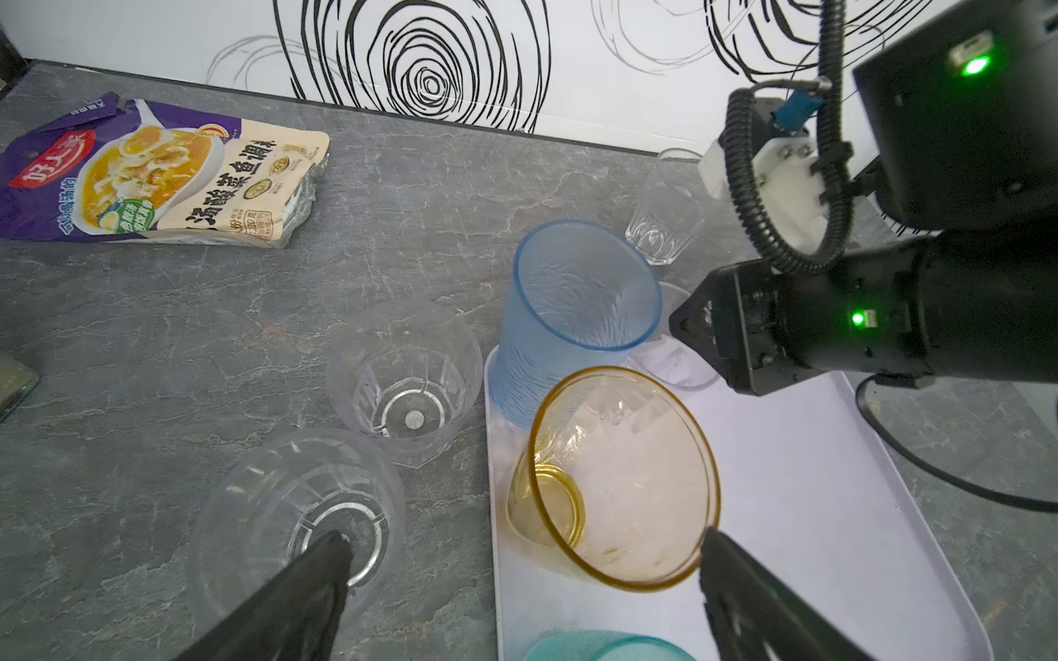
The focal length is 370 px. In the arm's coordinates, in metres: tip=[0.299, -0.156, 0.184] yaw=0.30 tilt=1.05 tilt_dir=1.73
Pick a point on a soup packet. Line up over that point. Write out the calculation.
Soup packet: pixel (141, 171)
Spot straight below the gripper: (459, 568)
Gap right in the picture ~ -0.293 m
Gap up in the picture ~ 0.267 m
Picture right, in the arm's axes = (cos(yaw), sin(yaw)) = (cos(0.30), sin(0.30)) = (0.955, 0.296)
Picture up, in the arm's axes = (-sin(yaw), cos(yaw)) = (-0.296, 0.955)
Move = gap right * picture right + gap up * picture up = -0.293 * (0.955, 0.296) + 0.267 * (-0.296, 0.955) = (-0.359, 0.168) m
Target = tip + move = (0.299, -0.156) + (-0.359, 0.168) = (-0.060, 0.012) m
Length of the move = sqrt((-0.359)**2 + 0.168**2) = 0.396 m
Lined up to begin with (within 0.02 m)? 0.396 >= 0.02, so no
